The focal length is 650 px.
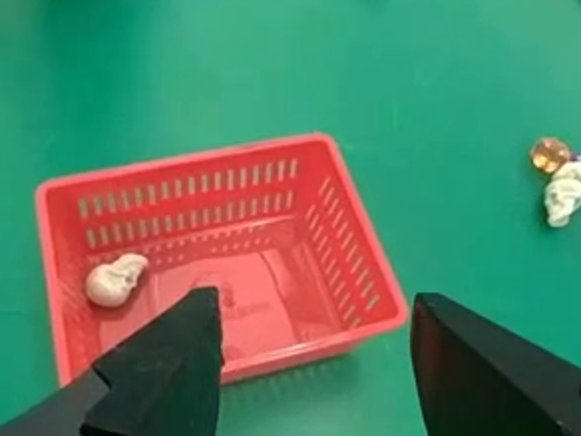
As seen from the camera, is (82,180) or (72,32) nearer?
(82,180)

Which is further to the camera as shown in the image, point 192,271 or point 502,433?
point 192,271

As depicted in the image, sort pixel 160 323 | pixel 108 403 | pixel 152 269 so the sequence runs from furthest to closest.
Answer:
1. pixel 152 269
2. pixel 160 323
3. pixel 108 403

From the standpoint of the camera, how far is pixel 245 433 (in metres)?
0.317

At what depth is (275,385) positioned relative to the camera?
0.333 metres

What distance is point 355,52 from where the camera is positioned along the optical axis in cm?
47.1

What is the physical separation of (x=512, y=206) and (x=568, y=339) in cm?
9.0

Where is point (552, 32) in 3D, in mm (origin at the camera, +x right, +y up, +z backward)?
(205, 146, -511)

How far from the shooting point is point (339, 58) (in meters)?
0.465

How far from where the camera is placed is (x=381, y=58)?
1.544ft

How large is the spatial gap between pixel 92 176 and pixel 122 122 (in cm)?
10.8

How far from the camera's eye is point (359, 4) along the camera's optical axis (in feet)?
1.639

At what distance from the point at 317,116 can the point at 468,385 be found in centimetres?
36.2

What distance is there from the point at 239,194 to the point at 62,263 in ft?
0.339

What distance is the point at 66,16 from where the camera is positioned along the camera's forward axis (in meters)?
0.452

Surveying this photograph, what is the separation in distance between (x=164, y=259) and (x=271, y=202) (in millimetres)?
69

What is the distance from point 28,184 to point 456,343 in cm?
34.2

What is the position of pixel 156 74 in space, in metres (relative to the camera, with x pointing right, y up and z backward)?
(-0.092, 0.098, -0.434)

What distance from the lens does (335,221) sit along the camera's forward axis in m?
0.343

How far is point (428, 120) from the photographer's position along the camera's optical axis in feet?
1.458

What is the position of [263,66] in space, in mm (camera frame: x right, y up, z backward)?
(-20, 107, -452)

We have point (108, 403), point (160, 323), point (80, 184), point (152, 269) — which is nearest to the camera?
point (108, 403)

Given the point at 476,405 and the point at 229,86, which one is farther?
the point at 229,86
